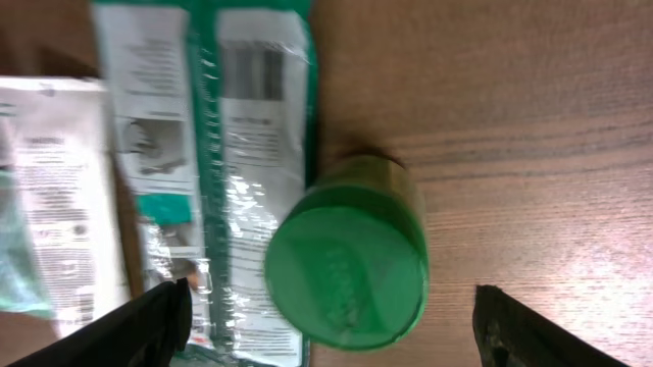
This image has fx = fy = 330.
Give the 3D distance separating the point at (x=221, y=238) and the point at (x=408, y=173). (Unit: cm) Roughly is fine. Digits only.
Answer: 13
Out of the point at (x=34, y=342) and the point at (x=408, y=173), which one is the farther away?
Answer: point at (x=34, y=342)
how far away is the point at (x=221, y=238) from the camera in this shot
(Unit: cm) Roughly is fine. Digits only.
Answer: 22
The point at (x=34, y=342) to the point at (x=595, y=333), how far? (Unit: cm) Roughly is fine. Digits only.
Answer: 49
Distance of the point at (x=330, y=57) from the lens? (Unit: cm) Roughly is fine. Digits only.
Answer: 18
Estimate depth: the point at (x=307, y=82). (Unit: cm) Roughly is fine. Digits only.
Answer: 18
